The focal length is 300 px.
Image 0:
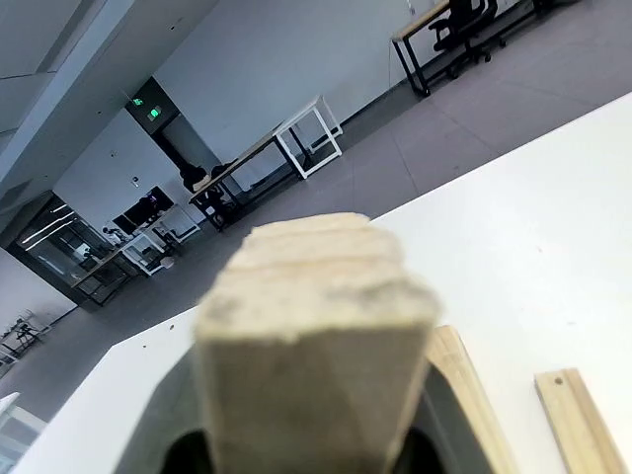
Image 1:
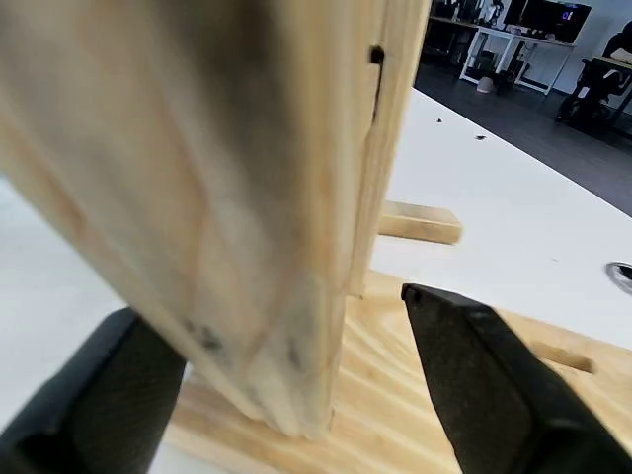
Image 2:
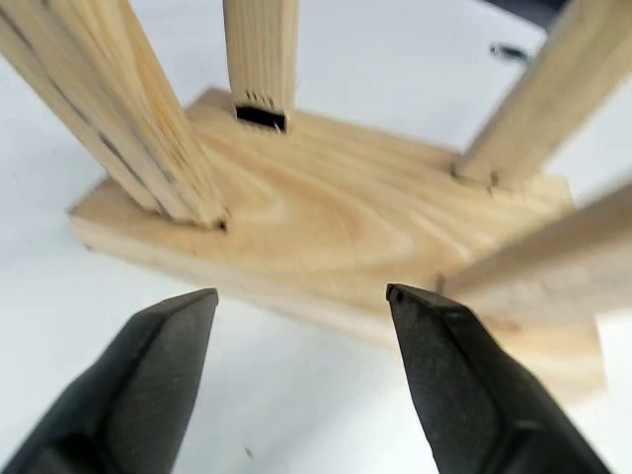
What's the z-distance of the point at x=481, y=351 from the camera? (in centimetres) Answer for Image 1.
Approximately 6.1 centimeters.

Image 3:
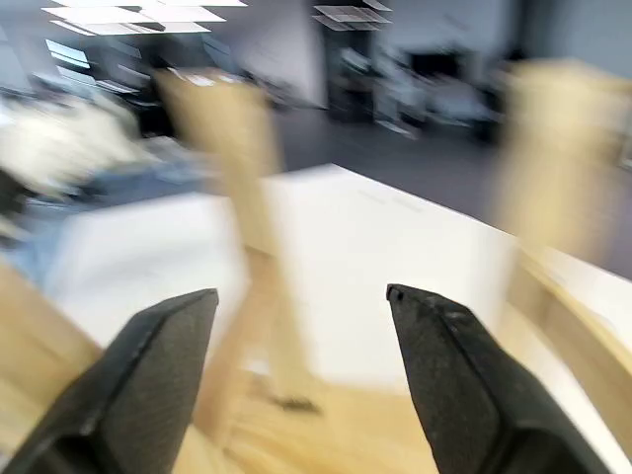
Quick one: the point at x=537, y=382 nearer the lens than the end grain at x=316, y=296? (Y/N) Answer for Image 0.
N

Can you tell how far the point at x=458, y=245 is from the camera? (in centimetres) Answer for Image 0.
Looks like 33.3 centimeters.

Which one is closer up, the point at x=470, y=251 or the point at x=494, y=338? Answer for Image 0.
The point at x=494, y=338 is closer.

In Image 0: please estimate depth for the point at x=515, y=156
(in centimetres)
That's 37.3 centimeters.

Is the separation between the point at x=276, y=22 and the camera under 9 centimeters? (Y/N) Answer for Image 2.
N

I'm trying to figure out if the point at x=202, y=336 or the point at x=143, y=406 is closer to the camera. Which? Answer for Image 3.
Closer: the point at x=143, y=406

